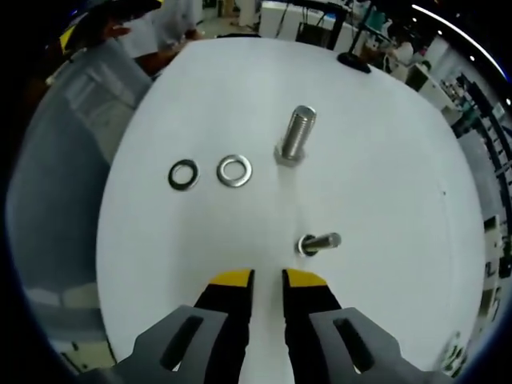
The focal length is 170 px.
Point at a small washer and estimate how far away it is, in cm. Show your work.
Pixel: (234, 183)
Opposite edges: (217, 171), (251, 171)
Apparent size = 251 - 217 = 34 px
Physical size ≈ 3.5 cm
Depth = focal length × physical size / apparent size = 170 × 3.5 / 34 = 17.5 cm
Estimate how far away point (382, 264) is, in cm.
14.4
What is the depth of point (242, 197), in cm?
15.9
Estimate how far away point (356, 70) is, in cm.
31.1
